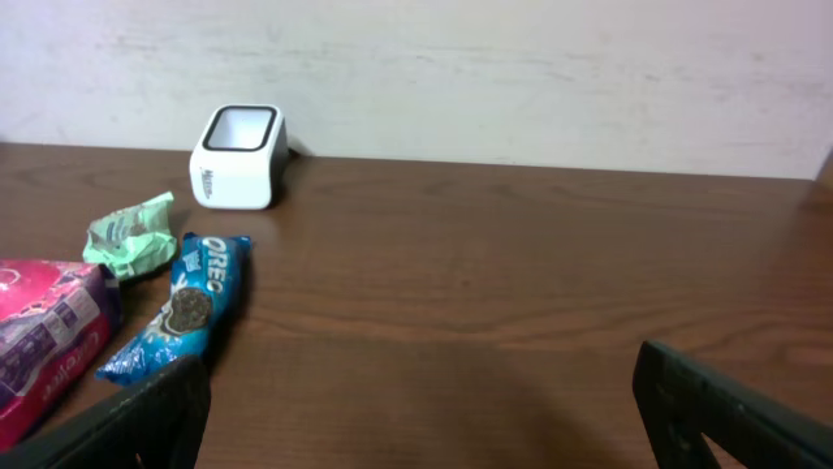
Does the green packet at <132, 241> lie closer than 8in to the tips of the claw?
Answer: No.
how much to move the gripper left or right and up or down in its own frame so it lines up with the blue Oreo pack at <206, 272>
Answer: Left: 6.1in, down: 3.3in.
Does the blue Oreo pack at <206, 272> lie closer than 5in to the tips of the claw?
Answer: No.
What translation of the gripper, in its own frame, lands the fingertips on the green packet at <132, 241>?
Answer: Left: 9.4in, down: 3.3in, forward: 9.7in.
